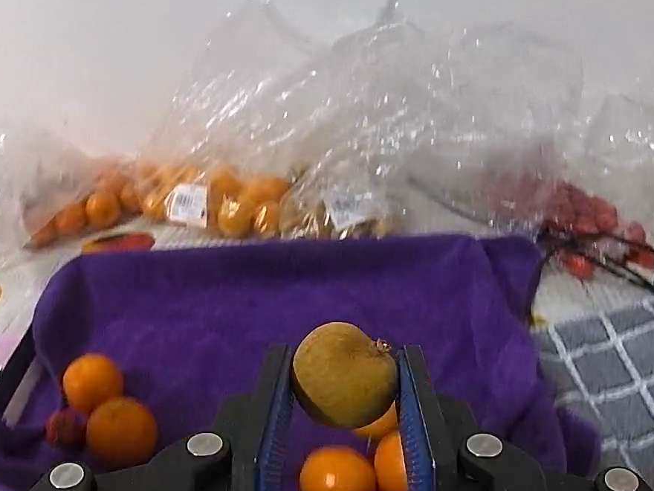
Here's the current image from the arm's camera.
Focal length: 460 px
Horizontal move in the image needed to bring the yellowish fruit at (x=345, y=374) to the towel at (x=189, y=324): left.
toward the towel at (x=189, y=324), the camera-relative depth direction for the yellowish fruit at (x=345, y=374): farther
